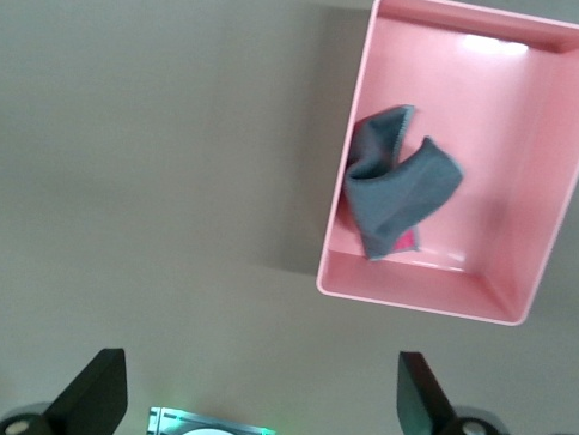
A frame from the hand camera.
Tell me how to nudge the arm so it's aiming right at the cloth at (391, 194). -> 11.9 centimetres to the right and 1.8 centimetres up
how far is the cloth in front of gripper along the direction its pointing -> 35.4 centimetres
